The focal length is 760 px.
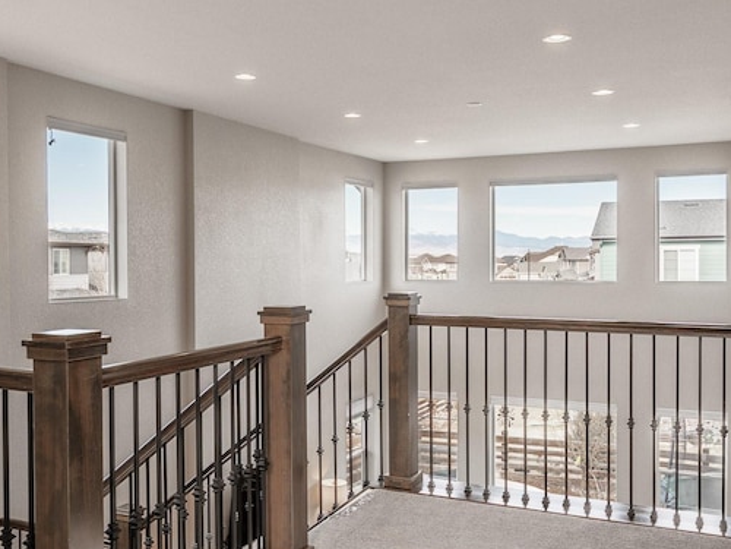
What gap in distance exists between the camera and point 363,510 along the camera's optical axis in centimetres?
383

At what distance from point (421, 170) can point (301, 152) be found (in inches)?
81.9

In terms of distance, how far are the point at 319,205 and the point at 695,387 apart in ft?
14.9

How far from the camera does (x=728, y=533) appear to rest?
3.47 meters

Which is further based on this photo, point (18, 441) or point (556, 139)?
point (556, 139)

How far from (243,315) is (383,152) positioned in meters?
2.96

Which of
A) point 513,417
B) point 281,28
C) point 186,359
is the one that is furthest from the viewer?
point 513,417

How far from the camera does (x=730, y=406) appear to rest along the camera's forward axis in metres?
7.96

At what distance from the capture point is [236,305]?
682cm

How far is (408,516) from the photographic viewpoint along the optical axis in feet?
12.3

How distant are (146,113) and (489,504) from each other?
3965 mm

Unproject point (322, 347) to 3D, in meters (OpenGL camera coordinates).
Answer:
(-0.47, -0.80, -8.25)

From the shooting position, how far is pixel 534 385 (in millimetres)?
8873

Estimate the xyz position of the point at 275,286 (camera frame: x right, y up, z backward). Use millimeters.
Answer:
(-874, -115, -7406)

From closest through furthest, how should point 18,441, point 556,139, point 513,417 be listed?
point 18,441 < point 556,139 < point 513,417

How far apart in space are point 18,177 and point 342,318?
14.7 ft

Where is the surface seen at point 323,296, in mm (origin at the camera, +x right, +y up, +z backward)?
(-460, -244, -8409)

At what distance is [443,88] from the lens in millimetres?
5473

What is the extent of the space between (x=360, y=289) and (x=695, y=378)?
3.92 m

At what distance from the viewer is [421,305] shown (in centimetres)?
962

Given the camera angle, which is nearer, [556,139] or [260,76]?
[260,76]

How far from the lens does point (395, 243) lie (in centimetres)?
978
